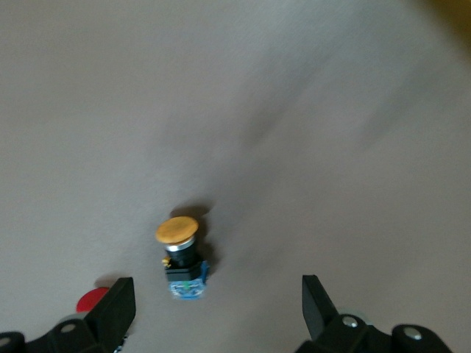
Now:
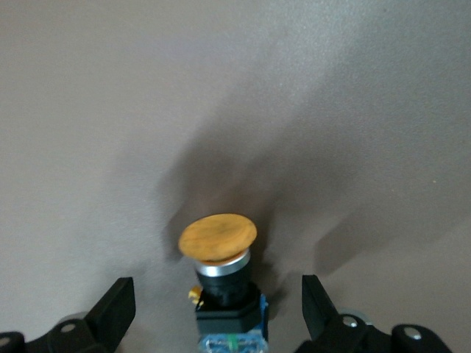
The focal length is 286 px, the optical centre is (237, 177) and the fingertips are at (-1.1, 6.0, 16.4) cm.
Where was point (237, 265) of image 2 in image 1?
[187, 244]
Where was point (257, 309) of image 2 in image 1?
[199, 268]
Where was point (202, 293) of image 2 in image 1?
[170, 259]
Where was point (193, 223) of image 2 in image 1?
[164, 222]
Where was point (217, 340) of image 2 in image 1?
[178, 285]
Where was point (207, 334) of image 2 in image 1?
[172, 281]
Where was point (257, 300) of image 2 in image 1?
[200, 263]
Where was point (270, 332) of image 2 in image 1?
[207, 280]
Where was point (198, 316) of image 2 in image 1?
[167, 272]
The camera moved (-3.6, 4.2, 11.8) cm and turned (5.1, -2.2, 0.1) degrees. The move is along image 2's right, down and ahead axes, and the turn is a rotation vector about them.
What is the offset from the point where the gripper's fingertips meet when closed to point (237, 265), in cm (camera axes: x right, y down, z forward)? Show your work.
Same point in image 1: (187, 244)
Lens distortion: small
With the camera's turn undone = (187, 244) rotated by (-5.1, 2.2, -0.1) degrees = (197, 271)
Parallax in x = 197 - 237 = -40 px
Pixels from centre = 197 - 237 = -40 px
Depth = (focal length · move right - pixels from centre · move ahead) / parallax = (286 · (-3.6) - (-40) · 11.8) / (-40) = (-1029.6 - (-472)) / (-40) = -557.6 / (-40) = 13.9 cm
Right of the camera = (x - centre x) · depth / focal length = (237 - 237) · 13.9 / 286 = 0.0 cm
Down from the camera = (y - centre y) · depth / focal length = (265 - 177) · 13.9 / 286 = 4.3 cm
From the fingertips = (right, down, depth) - fingertips = (0.0, 4.3, 13.9) - (-1.1, 6.0, 16.4) = (1.1, -1.7, -2.5) cm
Would the fingertips close on that exact spot? no
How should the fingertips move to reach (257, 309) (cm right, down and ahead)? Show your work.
Same point in image 1: (199, 268)
Lens distortion: small
With the camera's turn undone = (199, 268) rotated by (-5.1, 2.2, -0.1) degrees = (209, 297)
Parallax in x = 209 - 257 = -48 px
Pixels from centre = 209 - 237 = -28 px
Depth = (focal length · move right - pixels from centre · move ahead) / parallax = (286 · (-3.6) - (-28) · 11.8) / (-48) = (-1029.6 - (-330.4)) / (-48) = -699.2 / (-48) = 14.6 cm
Right of the camera = (x - centre x) · depth / focal length = (257 - 237) · 14.6 / 286 = 1.0 cm
Down from the camera = (y - centre y) · depth / focal length = (309 - 177) · 14.6 / 286 = 6.7 cm
From the fingertips = (right, down, depth) - fingertips = (1.0, 6.7, 14.6) - (-1.1, 6.0, 16.4) = (2.1, 0.7, -1.8) cm
Would the fingertips close on that exact spot? maybe
